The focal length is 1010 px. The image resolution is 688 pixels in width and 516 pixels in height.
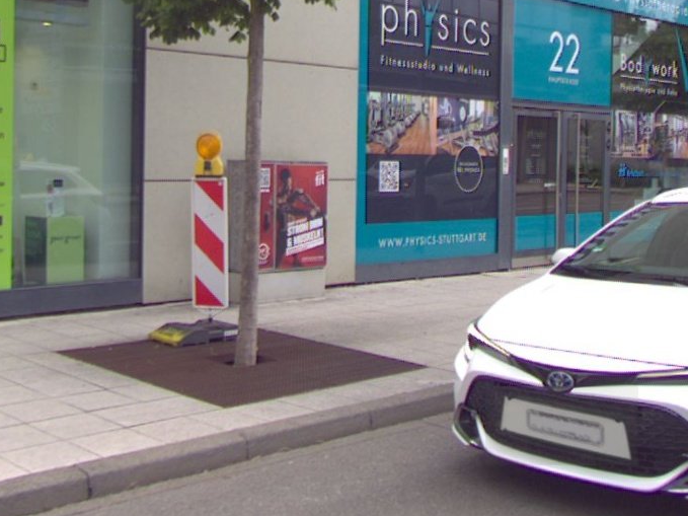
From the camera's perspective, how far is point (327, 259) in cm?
1129

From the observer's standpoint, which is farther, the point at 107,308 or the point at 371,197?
the point at 371,197

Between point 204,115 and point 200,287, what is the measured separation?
2373 mm

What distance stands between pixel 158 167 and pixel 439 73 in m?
4.51

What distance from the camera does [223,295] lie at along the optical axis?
8.19 m

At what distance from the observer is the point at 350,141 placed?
1150 centimetres

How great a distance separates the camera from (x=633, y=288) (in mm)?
5223

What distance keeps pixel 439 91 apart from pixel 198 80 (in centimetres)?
386

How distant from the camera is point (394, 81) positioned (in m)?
12.1

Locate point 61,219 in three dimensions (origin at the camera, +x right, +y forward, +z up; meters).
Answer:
(-2.62, 9.08, 0.33)

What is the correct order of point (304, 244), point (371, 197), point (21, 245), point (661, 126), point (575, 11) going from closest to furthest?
point (21, 245)
point (304, 244)
point (371, 197)
point (575, 11)
point (661, 126)

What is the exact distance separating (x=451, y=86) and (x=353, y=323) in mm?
4768

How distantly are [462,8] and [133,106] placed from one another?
5061 mm

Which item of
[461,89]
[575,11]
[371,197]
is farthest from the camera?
[575,11]

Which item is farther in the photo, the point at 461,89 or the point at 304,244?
the point at 461,89

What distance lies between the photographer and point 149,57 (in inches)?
370

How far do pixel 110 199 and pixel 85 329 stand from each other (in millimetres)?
1753

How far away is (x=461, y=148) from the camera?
13.0 meters

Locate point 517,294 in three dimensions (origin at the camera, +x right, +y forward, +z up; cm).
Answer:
(90, 544, -18)

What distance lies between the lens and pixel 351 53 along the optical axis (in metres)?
11.4

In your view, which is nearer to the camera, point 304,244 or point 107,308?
point 107,308

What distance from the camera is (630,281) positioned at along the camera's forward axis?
5352 mm

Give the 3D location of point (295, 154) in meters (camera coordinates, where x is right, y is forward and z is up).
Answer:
(-0.54, 10.89, 1.08)
